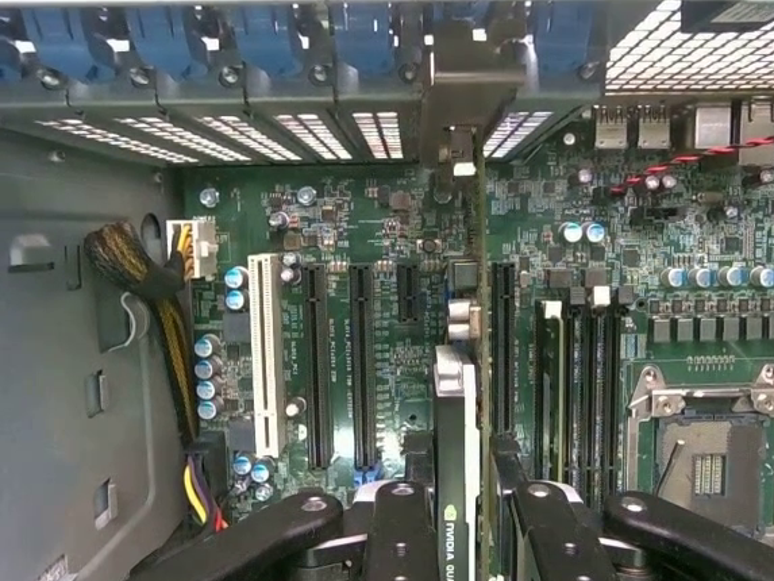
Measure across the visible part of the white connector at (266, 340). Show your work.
Physical size ≈ 8.5 cm
Edge pixels: (264, 254), (269, 455)
Size in pixels = sqrt((269 - 264)^2 + (455 - 254)^2) = 201 px
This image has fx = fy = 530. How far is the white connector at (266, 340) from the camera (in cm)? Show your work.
Distance = focal length * physical size / size in pixels = 530 * 8.5 / 201 = 22.4 cm
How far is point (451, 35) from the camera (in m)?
0.12
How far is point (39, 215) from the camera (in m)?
0.15
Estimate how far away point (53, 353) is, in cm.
15.5
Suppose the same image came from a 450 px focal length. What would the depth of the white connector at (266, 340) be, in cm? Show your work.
Distance = focal length * physical size / size in pixels = 450 * 8.5 / 201 = 19.0 cm
